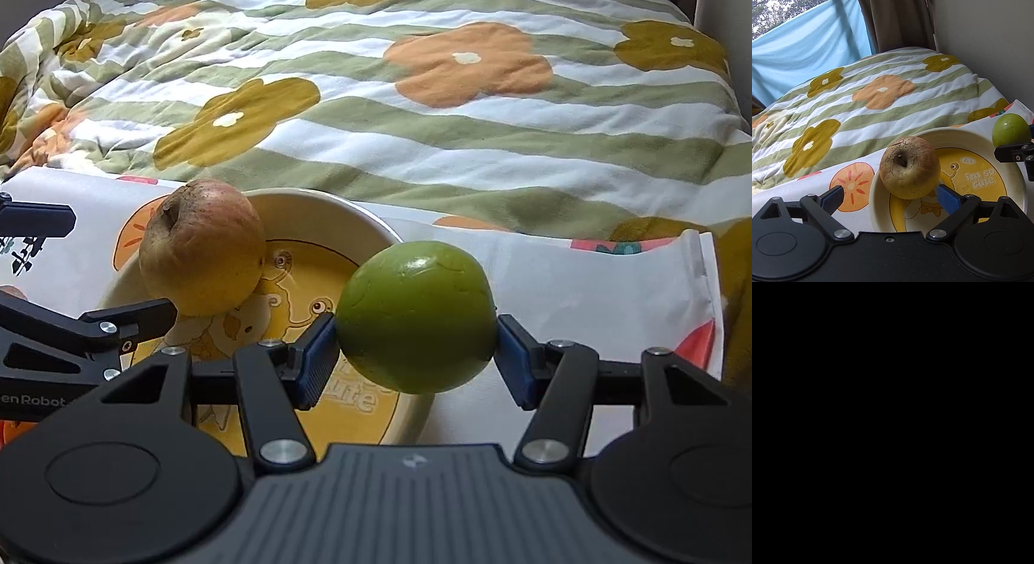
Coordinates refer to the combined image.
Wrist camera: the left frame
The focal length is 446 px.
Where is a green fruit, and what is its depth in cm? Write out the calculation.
Pixel: (416, 317)
Endpoints: (335, 317), (496, 317)
Apparent span = 496 - 335 = 161 px
Real span ≈ 4.7 cm
Distance = focal length × real span / apparent span = 446 × 4.7 / 161 = 13.0 cm
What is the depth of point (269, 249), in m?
0.261
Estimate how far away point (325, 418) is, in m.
0.192
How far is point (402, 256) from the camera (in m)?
0.130
